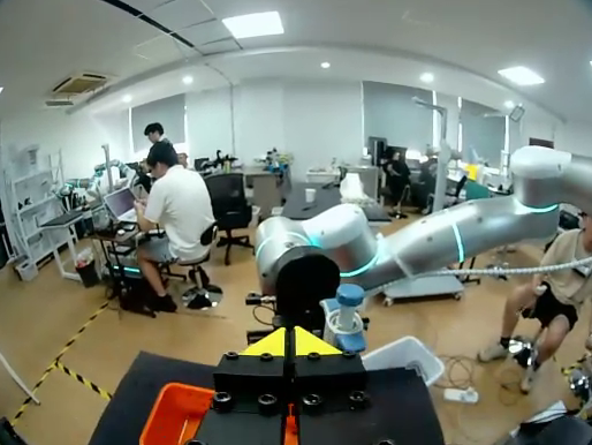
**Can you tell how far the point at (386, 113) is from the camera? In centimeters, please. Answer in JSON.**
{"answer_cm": 452.1}

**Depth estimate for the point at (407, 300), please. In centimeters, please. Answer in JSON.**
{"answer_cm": 183.1}

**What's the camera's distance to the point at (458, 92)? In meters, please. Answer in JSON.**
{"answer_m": 3.804}

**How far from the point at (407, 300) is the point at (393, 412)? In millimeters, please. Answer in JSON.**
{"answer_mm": 1687}

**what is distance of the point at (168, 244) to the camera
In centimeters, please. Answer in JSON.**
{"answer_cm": 158.2}

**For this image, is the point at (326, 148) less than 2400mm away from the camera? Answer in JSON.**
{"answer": false}

